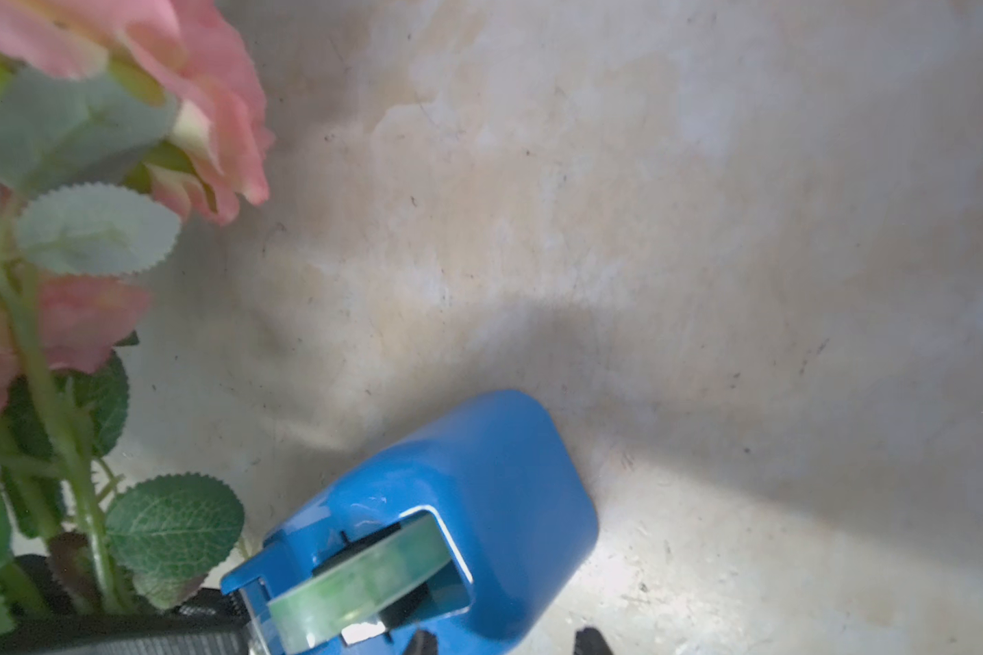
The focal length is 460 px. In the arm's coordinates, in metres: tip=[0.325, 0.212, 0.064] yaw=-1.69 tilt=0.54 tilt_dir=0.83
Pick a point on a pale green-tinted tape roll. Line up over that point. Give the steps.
Pale green-tinted tape roll: at (356, 592)
Where the gripper would land: (535, 592)
Gap right in the picture ≈ -0.034 m
Gap up in the picture ≈ 0.002 m
Picture right, in the arm's axes = (cos(yaw), sin(yaw)) = (cos(-1.69), sin(-1.69)) = (-0.119, -0.993)
Picture up, in the arm's axes = (-sin(yaw), cos(yaw)) = (0.993, -0.119)
Move = gap right × picture right + gap up × picture up = -0.034 × (-0.119, -0.993) + 0.002 × (0.993, -0.119) = (0.006, 0.034) m
New position = tip + move = (0.325, 0.212) + (0.006, 0.034) = (0.331, 0.246) m
Length of the move = √(0.006² + 0.034²) = 0.035 m
Lined up before the move (within 0.02 m)? 0.035 ≥ 0.02, so no
